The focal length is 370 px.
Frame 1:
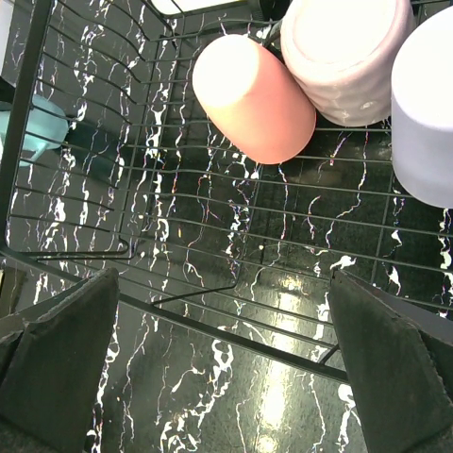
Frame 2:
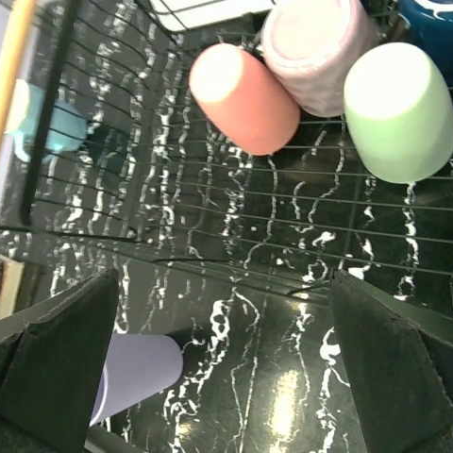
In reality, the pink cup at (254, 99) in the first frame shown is six centimetres wide.
